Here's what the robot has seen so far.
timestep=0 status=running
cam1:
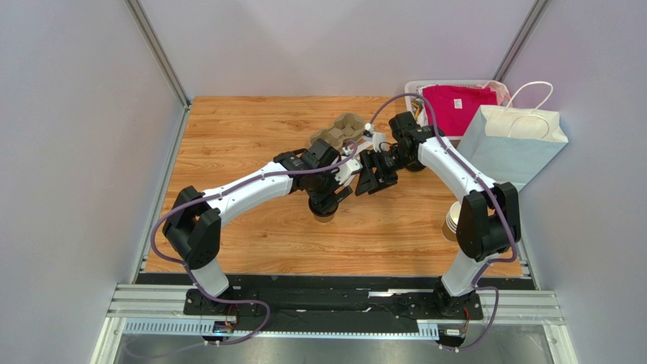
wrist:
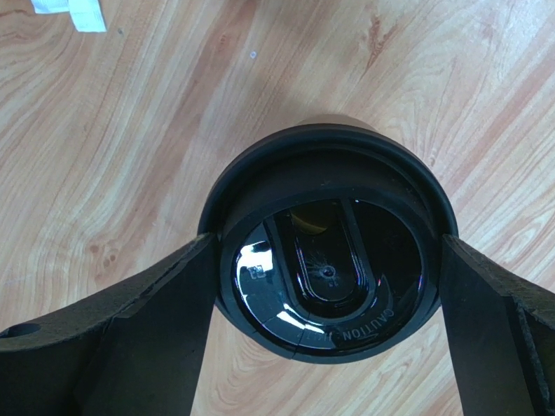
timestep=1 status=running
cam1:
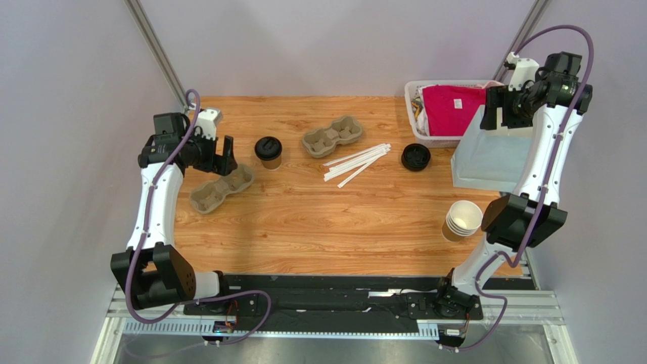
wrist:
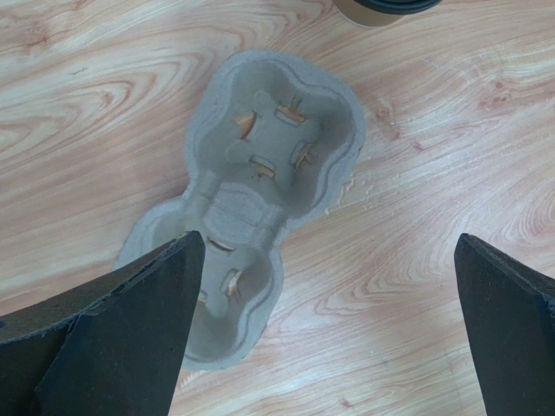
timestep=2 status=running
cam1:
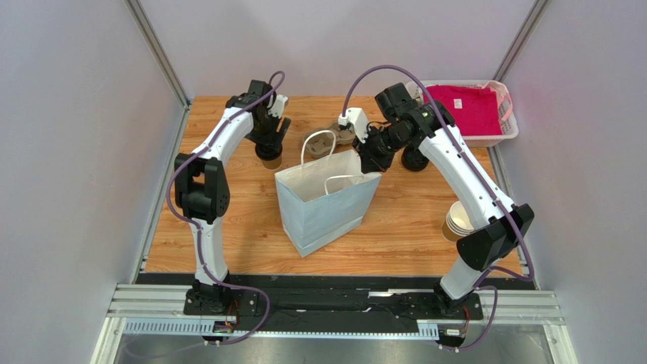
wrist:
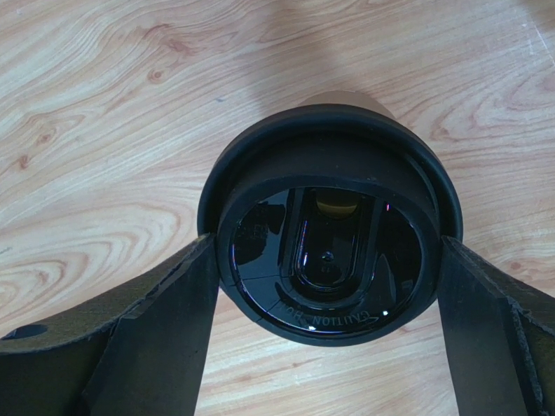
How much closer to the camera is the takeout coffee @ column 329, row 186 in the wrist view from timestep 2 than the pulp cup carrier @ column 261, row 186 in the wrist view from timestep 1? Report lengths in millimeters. 184mm.
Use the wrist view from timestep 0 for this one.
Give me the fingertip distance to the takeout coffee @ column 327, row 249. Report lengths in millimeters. 11mm.
